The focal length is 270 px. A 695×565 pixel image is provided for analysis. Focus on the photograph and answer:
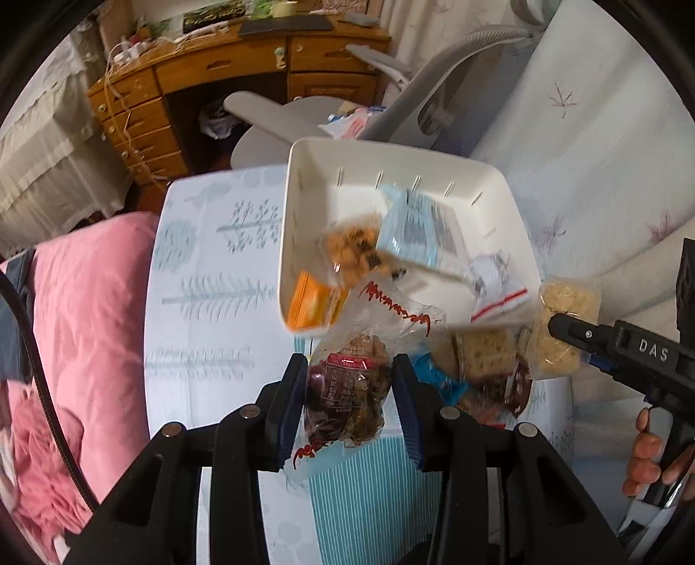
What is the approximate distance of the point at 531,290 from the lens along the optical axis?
294mm

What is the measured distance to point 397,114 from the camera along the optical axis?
0.36 meters

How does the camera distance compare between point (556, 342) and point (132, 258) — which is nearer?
point (556, 342)

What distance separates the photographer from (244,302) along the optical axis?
316 mm

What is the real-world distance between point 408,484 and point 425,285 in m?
0.27

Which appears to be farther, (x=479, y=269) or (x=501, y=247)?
(x=501, y=247)

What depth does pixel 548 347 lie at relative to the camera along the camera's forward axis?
6.15 inches

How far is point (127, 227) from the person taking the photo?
1.470 feet

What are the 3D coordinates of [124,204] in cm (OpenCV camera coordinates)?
(-117.4, -48.6, 99.3)

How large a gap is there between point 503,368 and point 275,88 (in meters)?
1.15

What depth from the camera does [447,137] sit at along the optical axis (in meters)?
0.57

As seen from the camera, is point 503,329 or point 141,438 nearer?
point 503,329

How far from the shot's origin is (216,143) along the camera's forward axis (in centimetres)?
114.3

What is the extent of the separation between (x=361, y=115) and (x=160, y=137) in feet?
2.81

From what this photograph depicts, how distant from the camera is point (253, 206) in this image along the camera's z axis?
0.36 m

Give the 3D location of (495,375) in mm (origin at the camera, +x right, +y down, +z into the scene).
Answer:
(192, 103, 296)

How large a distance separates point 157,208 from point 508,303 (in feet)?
4.69

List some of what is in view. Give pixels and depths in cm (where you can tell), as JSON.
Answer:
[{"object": "pink blanket", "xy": [74, 330]}, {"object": "grey office chair", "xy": [304, 112]}, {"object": "blue-and-white packet", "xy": [417, 234], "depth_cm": 31.9}, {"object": "cracker pack", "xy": [484, 351], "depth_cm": 30.1}, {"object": "white basket", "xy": [300, 182]}, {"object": "orange packet", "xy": [313, 304], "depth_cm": 23.5}]
